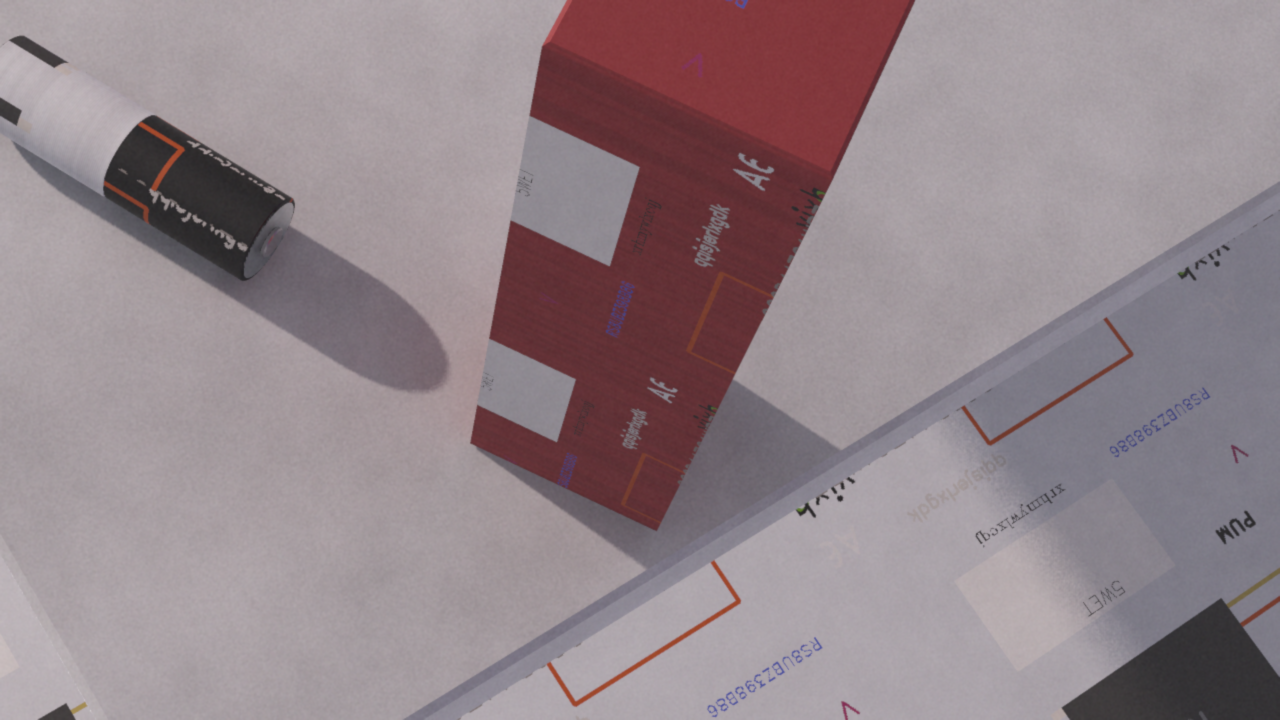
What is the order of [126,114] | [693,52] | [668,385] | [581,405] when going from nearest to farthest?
1. [693,52]
2. [668,385]
3. [581,405]
4. [126,114]

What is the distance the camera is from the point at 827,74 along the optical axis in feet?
0.978

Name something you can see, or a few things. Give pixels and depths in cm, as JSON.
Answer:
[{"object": "box", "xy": [662, 224], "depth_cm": 32.7}]

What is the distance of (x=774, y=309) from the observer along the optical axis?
479mm

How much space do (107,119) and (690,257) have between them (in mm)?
173

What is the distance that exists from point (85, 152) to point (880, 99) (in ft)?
0.601

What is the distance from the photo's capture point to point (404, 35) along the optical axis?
1.610 ft

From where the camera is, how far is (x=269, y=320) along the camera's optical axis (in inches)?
18.18

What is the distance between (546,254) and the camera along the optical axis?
35.5cm

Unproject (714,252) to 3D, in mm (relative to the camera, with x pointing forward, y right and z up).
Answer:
(328, 12, 17)

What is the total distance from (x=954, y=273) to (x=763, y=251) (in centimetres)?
17.6

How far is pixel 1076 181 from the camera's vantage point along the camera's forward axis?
501mm

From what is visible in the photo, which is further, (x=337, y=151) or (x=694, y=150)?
(x=337, y=151)

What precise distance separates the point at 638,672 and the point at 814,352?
710 millimetres

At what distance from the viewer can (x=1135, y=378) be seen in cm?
126.7

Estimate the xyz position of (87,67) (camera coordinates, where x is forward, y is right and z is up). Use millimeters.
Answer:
(477, -125, 66)

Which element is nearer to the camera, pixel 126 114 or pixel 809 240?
pixel 126 114

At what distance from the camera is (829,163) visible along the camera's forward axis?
0.962ft
